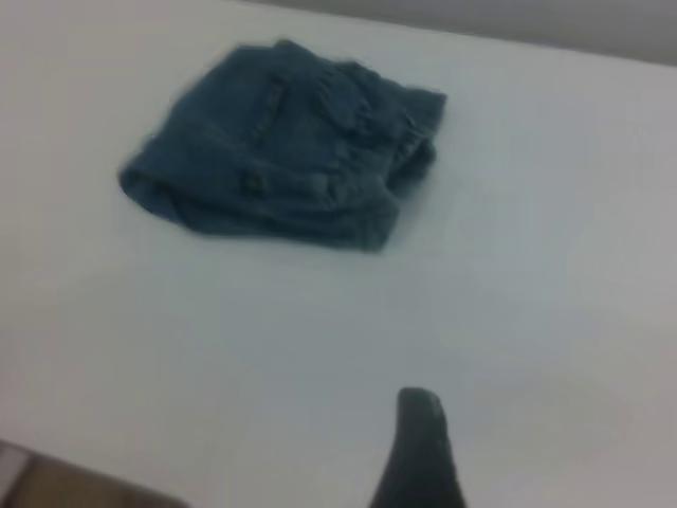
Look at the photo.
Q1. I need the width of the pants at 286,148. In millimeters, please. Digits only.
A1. 244

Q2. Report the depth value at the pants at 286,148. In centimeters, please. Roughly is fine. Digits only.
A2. 59

